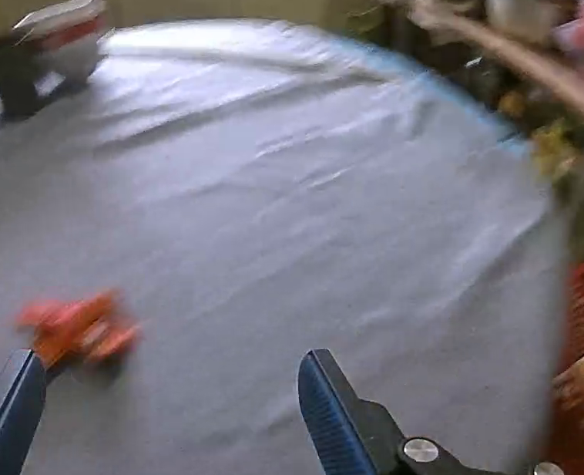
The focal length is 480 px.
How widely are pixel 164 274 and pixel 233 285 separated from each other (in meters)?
0.05

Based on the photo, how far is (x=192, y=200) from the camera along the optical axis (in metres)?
0.40

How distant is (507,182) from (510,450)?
0.26m

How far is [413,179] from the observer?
0.43m

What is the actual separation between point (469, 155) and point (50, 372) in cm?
41.9

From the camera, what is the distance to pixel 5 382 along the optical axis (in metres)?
0.09

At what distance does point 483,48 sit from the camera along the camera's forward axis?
82.5 centimetres

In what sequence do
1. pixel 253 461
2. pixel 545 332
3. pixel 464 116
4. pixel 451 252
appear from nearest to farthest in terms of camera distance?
pixel 253 461 < pixel 545 332 < pixel 451 252 < pixel 464 116

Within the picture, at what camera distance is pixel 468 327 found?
1.009ft

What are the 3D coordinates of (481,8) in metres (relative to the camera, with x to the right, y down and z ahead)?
(0.454, -0.490, 0.913)

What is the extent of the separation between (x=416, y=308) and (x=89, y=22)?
519 millimetres

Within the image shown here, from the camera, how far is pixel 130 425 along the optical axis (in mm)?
245

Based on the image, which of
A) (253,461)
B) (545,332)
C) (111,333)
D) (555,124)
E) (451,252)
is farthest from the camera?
(555,124)

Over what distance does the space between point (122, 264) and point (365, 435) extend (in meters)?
0.29

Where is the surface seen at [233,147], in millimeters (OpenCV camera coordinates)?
(-57, -89, 461)

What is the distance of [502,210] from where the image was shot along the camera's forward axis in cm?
39.3

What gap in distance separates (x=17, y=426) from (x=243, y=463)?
17.8 centimetres

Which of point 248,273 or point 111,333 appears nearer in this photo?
point 111,333

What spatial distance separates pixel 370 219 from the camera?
38.7 centimetres

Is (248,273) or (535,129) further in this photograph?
(535,129)

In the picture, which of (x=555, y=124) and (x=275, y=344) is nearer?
(x=275, y=344)

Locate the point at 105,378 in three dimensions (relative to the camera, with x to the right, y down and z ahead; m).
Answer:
(-0.112, 0.088, 0.267)

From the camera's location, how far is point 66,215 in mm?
379
